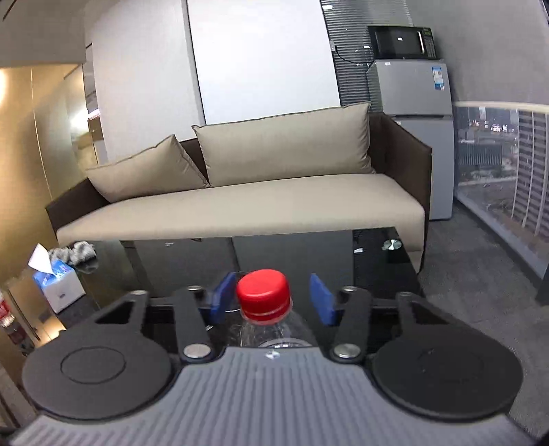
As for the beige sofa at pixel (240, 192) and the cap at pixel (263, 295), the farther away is the beige sofa.
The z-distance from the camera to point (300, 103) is 5.1 feet.
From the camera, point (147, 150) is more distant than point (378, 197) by 1.6 feet.
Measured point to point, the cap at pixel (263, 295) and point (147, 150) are 5.0 feet apart.
